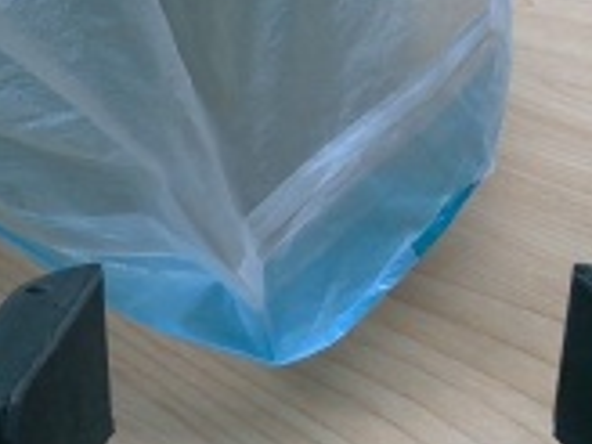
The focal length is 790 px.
1. Taking pixel (341, 377) as the closer one, how much farther is pixel (554, 12) in inches?
About 4.5 inches.
2. how far away is pixel (185, 420) from the camera in this shot
[inches]
About 8.1 inches.
3. Distance of pixel (196, 160) from camera < 3.5 inches?
No.
4. is pixel (236, 92) closer than 12 inches to the camera
Yes.
